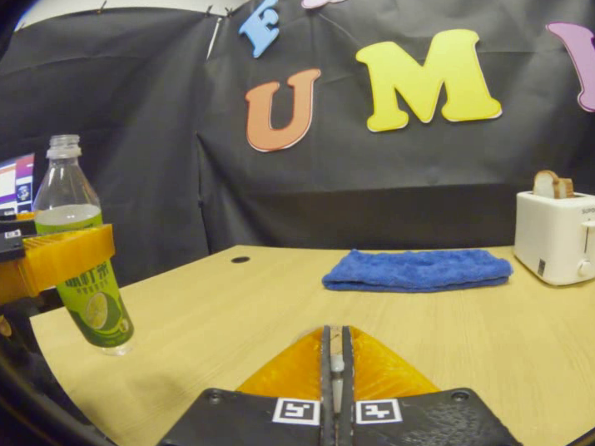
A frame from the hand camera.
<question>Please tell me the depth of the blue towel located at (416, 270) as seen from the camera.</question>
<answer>about 44.3 centimetres</answer>
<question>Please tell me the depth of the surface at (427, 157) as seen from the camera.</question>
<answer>about 54.8 centimetres</answer>
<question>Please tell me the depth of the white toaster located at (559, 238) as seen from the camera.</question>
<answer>about 24.5 centimetres</answer>
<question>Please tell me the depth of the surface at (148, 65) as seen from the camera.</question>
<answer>about 84.4 centimetres</answer>
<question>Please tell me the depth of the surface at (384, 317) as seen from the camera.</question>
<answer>about 33.6 centimetres</answer>
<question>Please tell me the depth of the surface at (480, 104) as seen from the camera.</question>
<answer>about 44.1 centimetres</answer>
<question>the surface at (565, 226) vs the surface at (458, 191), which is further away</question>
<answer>the surface at (458, 191)</answer>
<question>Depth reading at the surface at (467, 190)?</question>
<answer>about 50.1 centimetres</answer>
